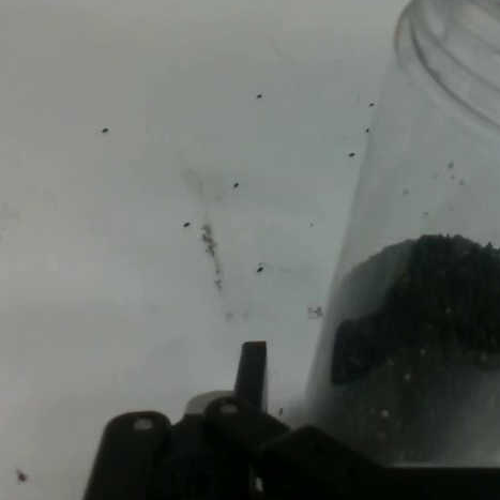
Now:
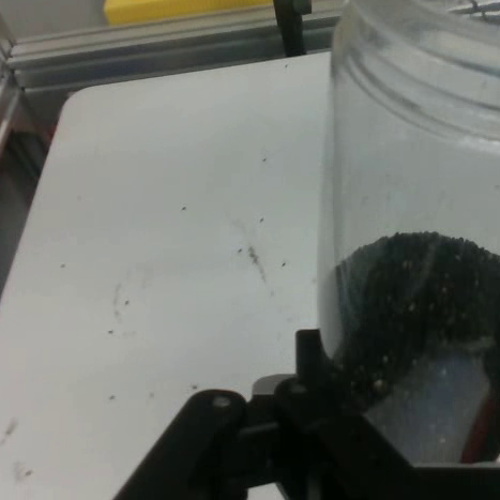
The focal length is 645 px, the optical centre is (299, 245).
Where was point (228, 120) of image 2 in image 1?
[212, 29]
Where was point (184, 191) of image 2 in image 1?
[114, 106]
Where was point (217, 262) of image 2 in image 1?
[140, 235]
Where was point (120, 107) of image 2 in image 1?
out of view
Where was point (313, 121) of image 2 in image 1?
[341, 67]
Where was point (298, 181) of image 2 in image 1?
[305, 143]
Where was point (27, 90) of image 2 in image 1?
out of view
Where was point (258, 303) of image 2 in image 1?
[199, 328]
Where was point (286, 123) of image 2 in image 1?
[300, 58]
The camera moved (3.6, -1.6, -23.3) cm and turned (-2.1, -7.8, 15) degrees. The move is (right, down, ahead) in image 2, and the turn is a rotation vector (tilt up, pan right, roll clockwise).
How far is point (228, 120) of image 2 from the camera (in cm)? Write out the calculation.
Same point in image 1: (212, 29)
Lens distortion: small
Without the rotation = (212, 29) rotated by (2.1, 7.8, -15) degrees = (243, 25)
Disparity in y = 25 - 120 = -95 px
Pixels from centre = 25 - 245 = -220 px
Depth = (focal length * move down - pixels from centre * move ahead) / disparity = (645 * (-1.6) - (-220) * (-23.3)) / (-95) = (-1032 - 5126) / (-95) = -6158 / (-95) = 64.8 cm
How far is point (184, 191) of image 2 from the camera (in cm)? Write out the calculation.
Same point in image 1: (114, 106)
Lens distortion: small
Without the rotation = (114, 106) rotated by (2.1, 7.8, -15) degrees = (173, 126)
Disparity in y = 126 - 191 = -65 px
Pixels from centre = 126 - 245 = -119 px
Depth = (focal length * move down - pixels from centre * move ahead) / disparity = (645 * (-1.6) - (-119) * (-23.3)) / (-65) = (-1032 - 2772.7) / (-65) = -3804.7 / (-65) = 58.5 cm
